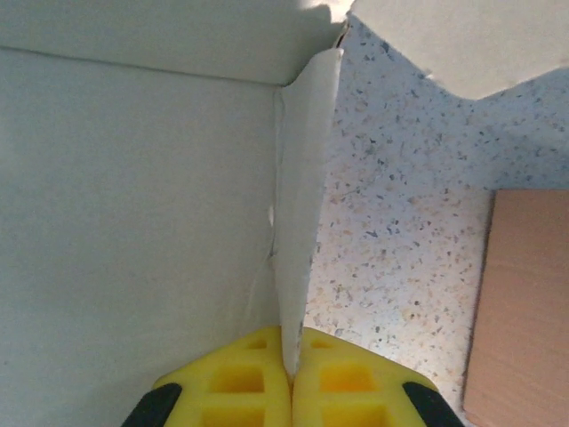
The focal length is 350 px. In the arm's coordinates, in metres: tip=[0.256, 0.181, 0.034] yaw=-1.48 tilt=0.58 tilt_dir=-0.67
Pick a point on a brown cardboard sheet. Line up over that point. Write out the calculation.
Brown cardboard sheet: pixel (520, 303)
Where the gripper would land: (264, 322)
Offset right in the image ≈ 0.103 m
Offset up in the image ≈ -0.004 m
Image right, in the arm's axes = (cos(yaw), sin(yaw)) = (cos(-1.48), sin(-1.48)) = (0.091, -0.996)
Image up, in the arm's axes = (-sin(yaw), cos(yaw)) = (0.996, 0.091)
Move = offset right × image right + offset up × image up = 0.103 × (0.091, -0.996) + (-0.004) × (0.996, 0.091) = (0.005, -0.103) m
New position = tip + move = (0.256, 0.181) + (0.005, -0.103) = (0.261, 0.078) m
Distance to move = √(0.005² + (-0.103)²) = 0.103 m
Already lined up (within 0.02 m)? 0.103 ≥ 0.02, so no
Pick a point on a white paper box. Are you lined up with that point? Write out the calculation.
White paper box: pixel (134, 223)
Where the gripper would land: (264, 322)
Offset right in the image ≈ -0.037 m
Offset up in the image ≈ 0.034 m
Image right, in the arm's axes = (cos(yaw), sin(yaw)) = (cos(-1.48), sin(-1.48)) = (0.091, -0.996)
Image up, in the arm's axes = (-sin(yaw), cos(yaw)) = (0.996, 0.091)
Move = offset right × image right + offset up × image up = -0.037 × (0.091, -0.996) + 0.034 × (0.996, 0.091) = (0.030, 0.040) m
New position = tip + move = (0.256, 0.181) + (0.030, 0.040) = (0.286, 0.221) m
Distance to move = √(0.030² + 0.040²) = 0.050 m
Lined up (within 0.02 m)? 0.050 ≥ 0.02, so no
